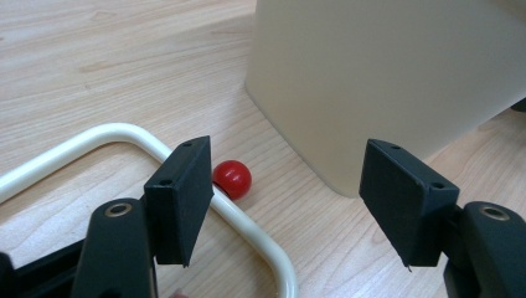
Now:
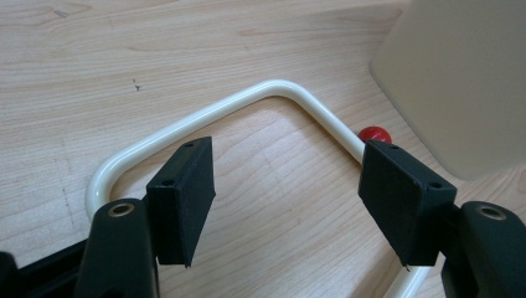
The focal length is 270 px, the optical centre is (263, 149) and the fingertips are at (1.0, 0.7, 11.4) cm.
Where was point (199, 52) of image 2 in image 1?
[19, 103]
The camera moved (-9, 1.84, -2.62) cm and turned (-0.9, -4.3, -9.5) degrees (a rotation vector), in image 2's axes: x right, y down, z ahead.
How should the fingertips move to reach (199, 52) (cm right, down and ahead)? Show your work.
Match in image 1: (19, 103)
Lens distortion: small
With the camera's turn undone = (19, 103) rotated by (0.9, 4.3, 9.5) degrees = (63, 66)
Disparity in x = 63 - 199 = -136 px
Pixels from centre = 63 - 263 = -200 px
Depth = (focal length · move right - pixels from centre · move ahead) / disparity = (270 · (-9) - (-200) · (-2.62)) / (-136) = (-2430 - 524) / (-136) = -2954 / (-136) = 21.7 cm
Right of the camera = (x - centre x) · depth / focal length = (199 - 263) · 21.7 / 270 = -5.1 cm
Down from the camera = (y - centre y) · depth / focal length = (52 - 149) · 21.7 / 270 = -7.8 cm
From the fingertips = (right, down, depth) - fingertips = (-5.1, -7.8, 21.7) - (1.0, 0.7, 11.4) = (-6.1, -8.5, 10.3) cm
Is that point where the fingertips would close? no
